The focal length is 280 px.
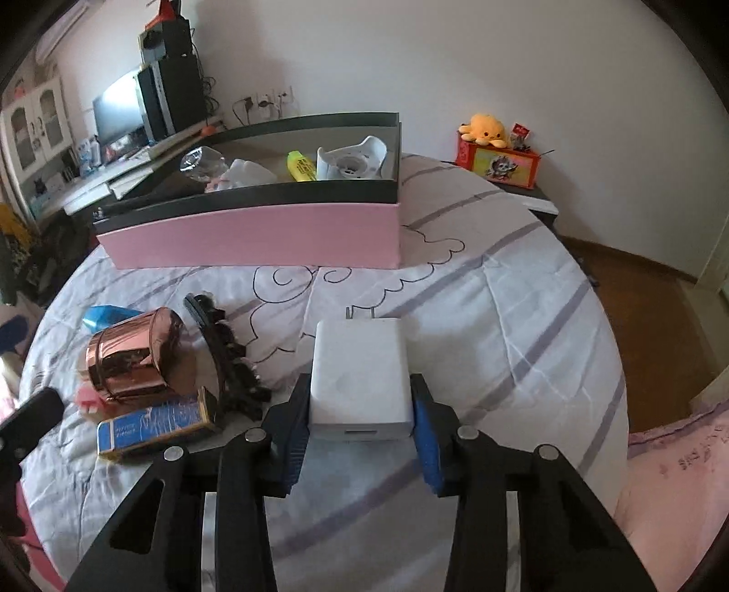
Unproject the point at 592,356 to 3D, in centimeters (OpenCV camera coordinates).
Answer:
(13.2, 2.5, 11.6)

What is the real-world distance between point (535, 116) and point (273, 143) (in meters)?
1.21

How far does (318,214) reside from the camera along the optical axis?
149 millimetres

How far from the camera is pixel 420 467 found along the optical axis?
94 millimetres

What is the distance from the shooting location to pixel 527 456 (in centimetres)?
6.7

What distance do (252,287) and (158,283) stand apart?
3.62 inches

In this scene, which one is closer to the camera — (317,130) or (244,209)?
(244,209)

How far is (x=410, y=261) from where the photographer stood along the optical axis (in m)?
0.17

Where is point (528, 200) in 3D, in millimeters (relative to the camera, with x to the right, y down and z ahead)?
(647, -425, 866)

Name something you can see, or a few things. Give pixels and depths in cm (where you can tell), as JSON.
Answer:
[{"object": "orange plush", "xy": [485, 130], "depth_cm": 80.5}, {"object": "cylinder", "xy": [132, 360], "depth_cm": 9.6}, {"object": "black hair clip", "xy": [228, 360], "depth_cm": 12.7}, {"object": "yellow marker", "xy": [301, 166], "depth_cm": 25.6}, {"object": "monitor", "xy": [119, 109]}, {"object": "white charger block", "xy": [360, 378], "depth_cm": 10.1}]

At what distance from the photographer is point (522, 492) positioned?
0.197 ft

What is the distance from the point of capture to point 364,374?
0.336 feet

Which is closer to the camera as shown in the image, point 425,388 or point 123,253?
point 425,388

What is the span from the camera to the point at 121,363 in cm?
9.5

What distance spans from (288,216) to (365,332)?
0.277 ft

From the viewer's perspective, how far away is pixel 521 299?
14.7 cm

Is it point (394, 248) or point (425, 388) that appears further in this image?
point (394, 248)

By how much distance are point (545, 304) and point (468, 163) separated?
1.00 metres
